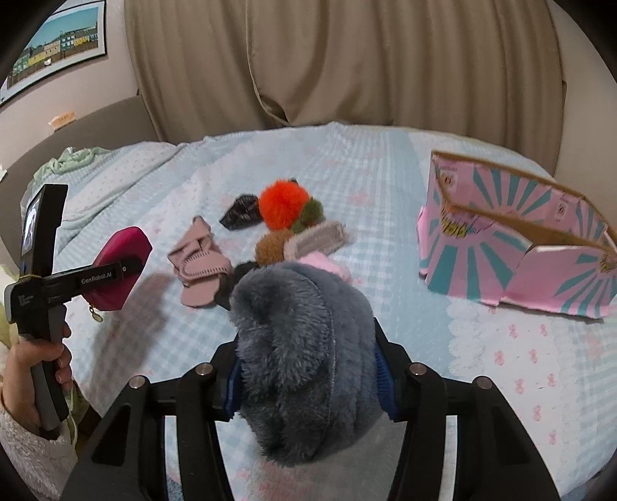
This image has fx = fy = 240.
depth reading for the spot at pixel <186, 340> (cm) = 21.1
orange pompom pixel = <283, 205>
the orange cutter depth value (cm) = Not in this picture
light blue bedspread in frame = 1
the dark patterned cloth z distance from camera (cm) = 33.5
